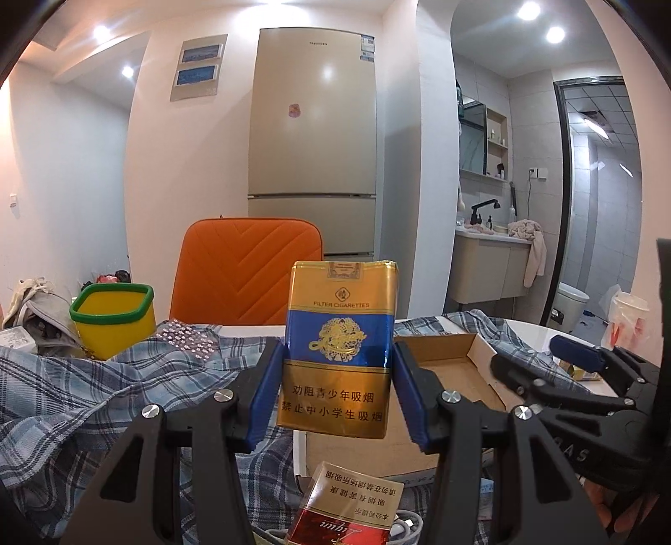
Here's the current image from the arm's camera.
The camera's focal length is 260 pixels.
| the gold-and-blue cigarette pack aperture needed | 4.8 cm. |
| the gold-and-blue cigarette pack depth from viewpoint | 10.9 cm. |
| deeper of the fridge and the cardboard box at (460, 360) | The fridge. |
